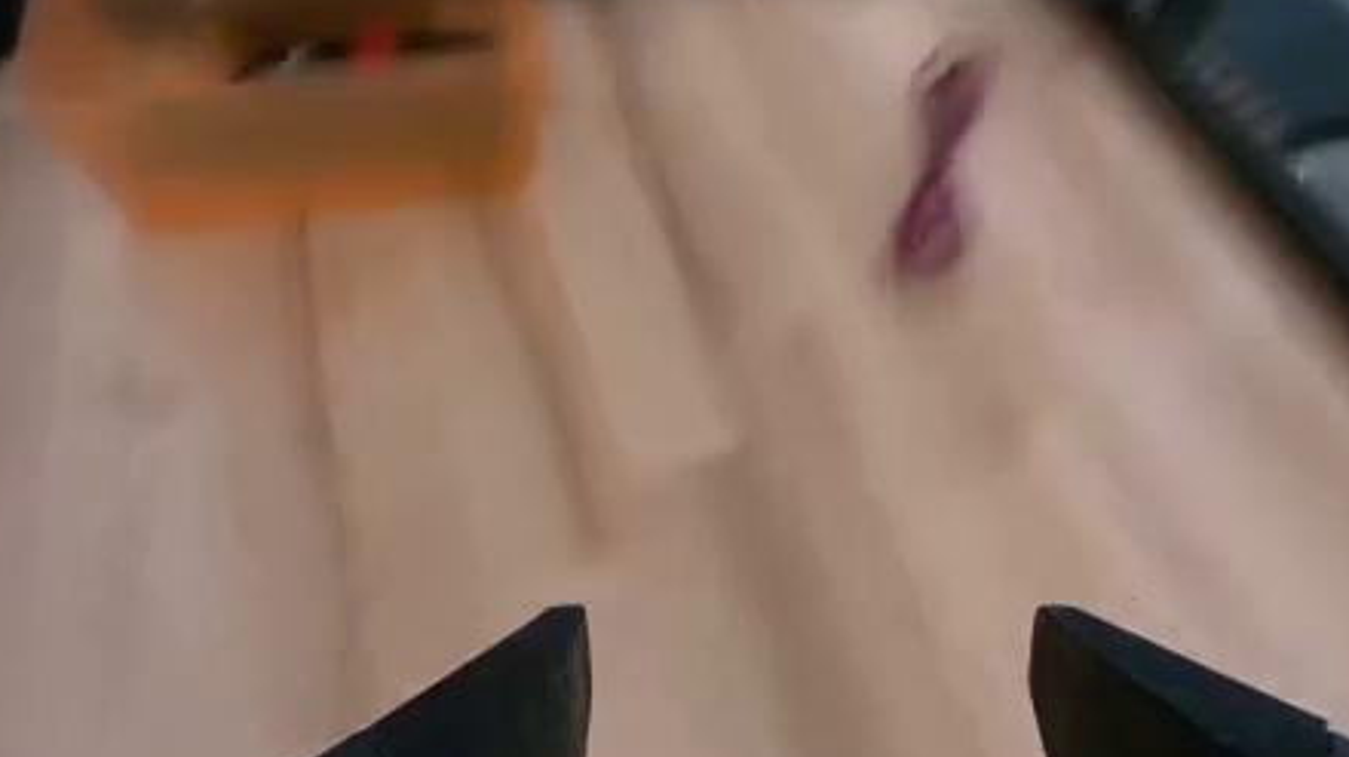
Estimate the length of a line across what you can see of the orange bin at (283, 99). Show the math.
Real size ≈ 19.1 cm
Opposite edges: (16, 73), (544, 73)
Size in the image = 544 - 16 = 528 px
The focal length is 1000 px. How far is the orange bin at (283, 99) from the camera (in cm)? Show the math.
Depth = focal length · real size / size in the image = 1000 · 19.1 / 528 = 36.2 cm
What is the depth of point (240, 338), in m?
0.37
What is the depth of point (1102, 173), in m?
0.44
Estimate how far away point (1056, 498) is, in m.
0.34
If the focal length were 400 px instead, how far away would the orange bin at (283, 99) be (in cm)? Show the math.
Depth = focal length · real size / size in the image = 400 · 19.1 / 528 = 14.5 cm
